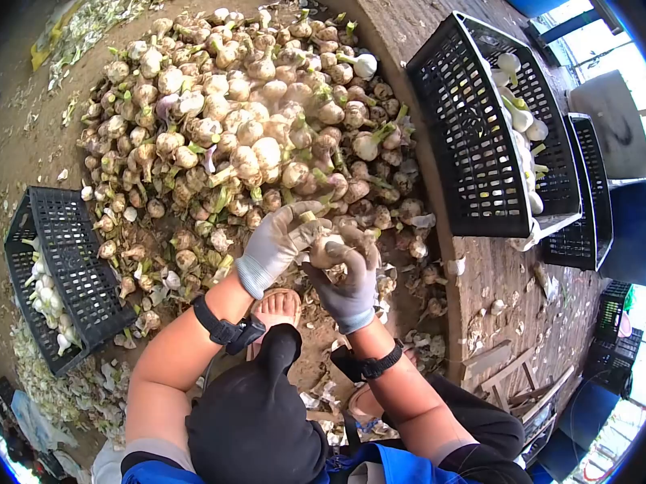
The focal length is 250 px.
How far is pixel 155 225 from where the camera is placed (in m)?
0.51

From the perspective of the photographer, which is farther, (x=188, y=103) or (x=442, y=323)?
(x=442, y=323)

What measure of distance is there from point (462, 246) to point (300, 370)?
510 millimetres

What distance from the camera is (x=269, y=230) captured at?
316mm

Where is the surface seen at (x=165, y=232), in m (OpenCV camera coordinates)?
(-0.391, -0.024, 0.526)

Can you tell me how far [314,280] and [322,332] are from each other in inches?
11.85

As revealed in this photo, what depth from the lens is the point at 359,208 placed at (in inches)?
21.23

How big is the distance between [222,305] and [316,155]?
0.35m

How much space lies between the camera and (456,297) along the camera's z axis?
531 mm

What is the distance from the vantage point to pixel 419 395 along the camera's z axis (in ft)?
0.98

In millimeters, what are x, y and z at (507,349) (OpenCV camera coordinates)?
(562, 322, 542)

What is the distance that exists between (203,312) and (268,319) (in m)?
0.25

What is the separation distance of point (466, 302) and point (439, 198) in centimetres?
26.8

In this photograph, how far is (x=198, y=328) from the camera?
0.28 metres

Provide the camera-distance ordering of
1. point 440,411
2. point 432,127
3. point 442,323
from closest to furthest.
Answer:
point 440,411 < point 432,127 < point 442,323

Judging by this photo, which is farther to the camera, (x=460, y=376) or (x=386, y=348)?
(x=460, y=376)

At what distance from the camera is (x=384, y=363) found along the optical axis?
1.080 ft

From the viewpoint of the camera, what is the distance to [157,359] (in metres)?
0.24

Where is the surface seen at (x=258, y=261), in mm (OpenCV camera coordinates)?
(-79, 24, 295)

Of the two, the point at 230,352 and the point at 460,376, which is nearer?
the point at 230,352

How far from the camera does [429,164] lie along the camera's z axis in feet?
1.66

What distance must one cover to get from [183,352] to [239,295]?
0.11m

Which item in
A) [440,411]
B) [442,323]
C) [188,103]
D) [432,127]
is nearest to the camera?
[440,411]
